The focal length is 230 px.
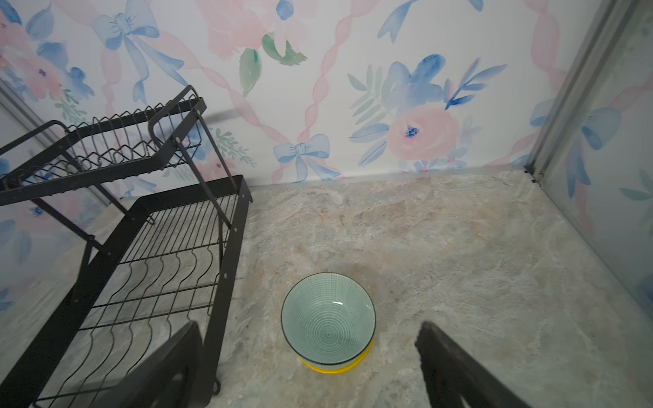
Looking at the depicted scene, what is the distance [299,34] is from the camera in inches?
16.18

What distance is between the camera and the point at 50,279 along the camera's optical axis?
55.4 centimetres

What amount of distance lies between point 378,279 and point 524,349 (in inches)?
7.52

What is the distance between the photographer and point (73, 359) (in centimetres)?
39.5

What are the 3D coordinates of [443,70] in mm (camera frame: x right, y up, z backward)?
(235, 221, -407)

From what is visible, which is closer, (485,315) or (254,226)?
(485,315)

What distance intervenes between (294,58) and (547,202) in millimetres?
533

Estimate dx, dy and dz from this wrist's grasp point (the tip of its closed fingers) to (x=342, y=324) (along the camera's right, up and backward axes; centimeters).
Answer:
(4.0, -9.7, -20.5)

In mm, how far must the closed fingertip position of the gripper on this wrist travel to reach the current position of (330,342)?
230

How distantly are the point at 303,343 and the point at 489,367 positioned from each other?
0.754 ft

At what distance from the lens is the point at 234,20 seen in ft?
1.362

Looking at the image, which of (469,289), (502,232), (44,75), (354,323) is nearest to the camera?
(354,323)

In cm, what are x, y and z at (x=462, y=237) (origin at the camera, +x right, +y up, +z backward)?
(27.1, -5.6, -41.0)

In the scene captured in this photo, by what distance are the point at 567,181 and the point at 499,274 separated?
199mm

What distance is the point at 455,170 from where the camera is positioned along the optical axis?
1.698 feet

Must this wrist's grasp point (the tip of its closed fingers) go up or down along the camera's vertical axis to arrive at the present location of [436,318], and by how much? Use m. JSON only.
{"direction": "down", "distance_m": 0.104}

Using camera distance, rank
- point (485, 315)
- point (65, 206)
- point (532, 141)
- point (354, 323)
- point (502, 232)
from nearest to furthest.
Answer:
point (354, 323) → point (485, 315) → point (502, 232) → point (532, 141) → point (65, 206)

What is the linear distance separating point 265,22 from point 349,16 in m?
0.149

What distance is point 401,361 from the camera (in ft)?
0.987

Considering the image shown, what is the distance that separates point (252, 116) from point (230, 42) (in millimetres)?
133

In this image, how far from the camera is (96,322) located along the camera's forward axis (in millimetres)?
436

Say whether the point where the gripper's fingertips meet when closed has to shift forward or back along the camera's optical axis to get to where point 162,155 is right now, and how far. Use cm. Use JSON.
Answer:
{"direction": "forward", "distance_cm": 20.4}

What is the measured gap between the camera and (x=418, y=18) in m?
0.370

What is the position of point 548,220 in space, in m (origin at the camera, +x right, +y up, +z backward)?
(0.417, -0.028, -0.403)

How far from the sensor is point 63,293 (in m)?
0.514

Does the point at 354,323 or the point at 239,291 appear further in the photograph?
the point at 239,291
